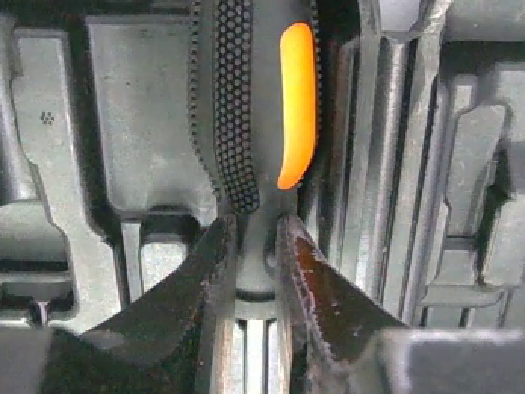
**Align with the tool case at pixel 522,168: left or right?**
right

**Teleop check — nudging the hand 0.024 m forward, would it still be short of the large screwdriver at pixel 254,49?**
no

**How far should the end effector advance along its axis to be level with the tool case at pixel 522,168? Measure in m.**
0.009 m

